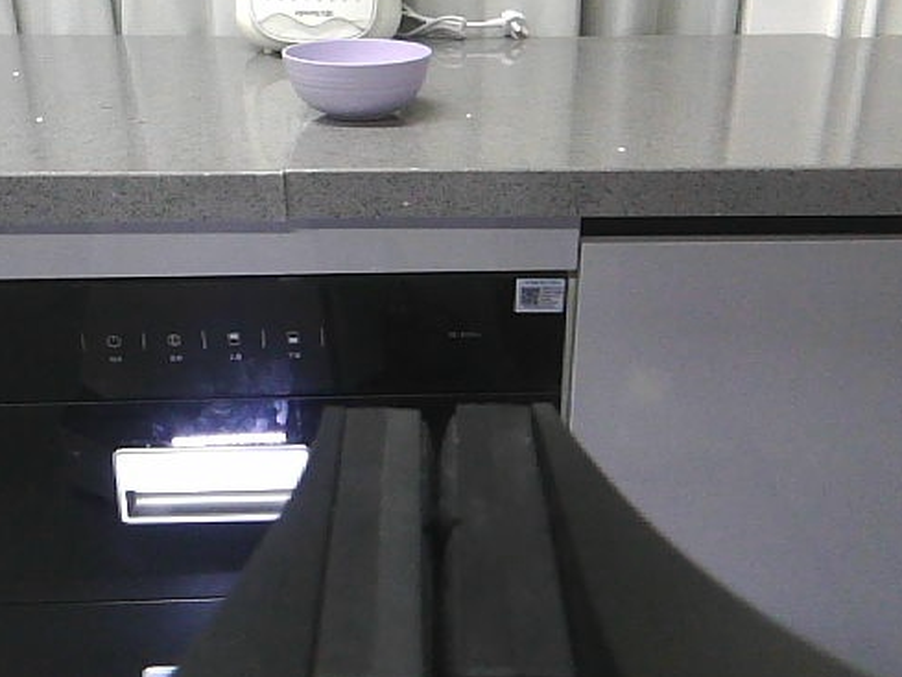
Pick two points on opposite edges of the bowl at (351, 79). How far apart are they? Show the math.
Physical span ≈ 11.5 cm
Edge pixels: (290, 79), (423, 79)
Span in pixels = 423 - 290 = 133 px
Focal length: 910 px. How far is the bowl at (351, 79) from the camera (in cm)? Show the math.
Distance from the camera = focal length · physical span / span in pixels = 910 · 11.5 / 133 = 78.7 cm
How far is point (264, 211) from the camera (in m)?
0.685
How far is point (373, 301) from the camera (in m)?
0.731
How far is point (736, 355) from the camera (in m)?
0.756
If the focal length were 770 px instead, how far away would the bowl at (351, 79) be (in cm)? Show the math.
Distance from the camera = focal length · physical span / span in pixels = 770 · 11.5 / 133 = 66.6 cm
